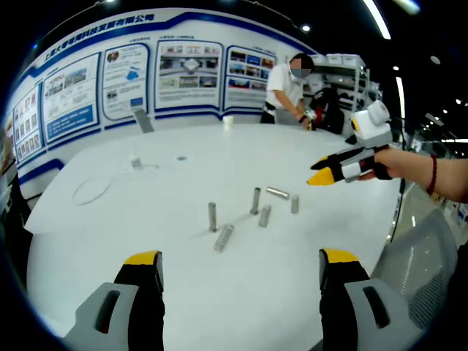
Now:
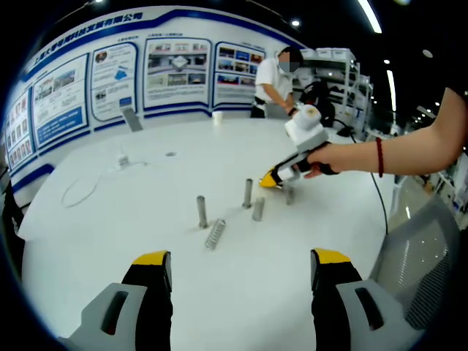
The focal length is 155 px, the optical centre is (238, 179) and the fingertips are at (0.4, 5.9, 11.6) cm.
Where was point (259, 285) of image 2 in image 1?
[263, 287]
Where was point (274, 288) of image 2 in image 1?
[278, 290]
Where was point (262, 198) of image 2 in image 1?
[268, 206]
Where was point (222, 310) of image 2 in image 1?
[226, 309]
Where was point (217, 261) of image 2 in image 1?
[224, 264]
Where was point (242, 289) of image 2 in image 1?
[246, 290]
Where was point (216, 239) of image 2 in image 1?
[224, 243]
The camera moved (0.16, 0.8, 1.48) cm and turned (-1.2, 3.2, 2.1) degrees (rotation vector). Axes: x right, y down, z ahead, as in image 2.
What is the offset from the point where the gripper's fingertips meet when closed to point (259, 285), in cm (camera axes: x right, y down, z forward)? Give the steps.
Same point in image 1: (263, 287)
Lens distortion: too large to triangulate
Estimated depth ≈ 15.9 cm
Right of the camera ≈ 2.7 cm
Down from the camera ≈ 13.2 cm
From the fingertips = (right, down, depth) - fingertips = (2.7, 13.2, 15.9) - (0.4, 5.9, 11.6) = (2.3, 7.3, 4.3) cm
Is that point where the fingertips would close? no
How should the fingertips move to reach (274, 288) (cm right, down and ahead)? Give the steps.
Same point in image 1: (278, 290)
Lens distortion: too large to triangulate
Estimated depth ≈ 15.5 cm
Right of the camera ≈ 4.6 cm
Down from the camera ≈ 13.6 cm
From the fingertips = (right, down, depth) - fingertips = (4.6, 13.6, 15.5) - (0.4, 5.9, 11.6) = (4.2, 7.7, 3.9) cm
Is that point where the fingertips would close? no
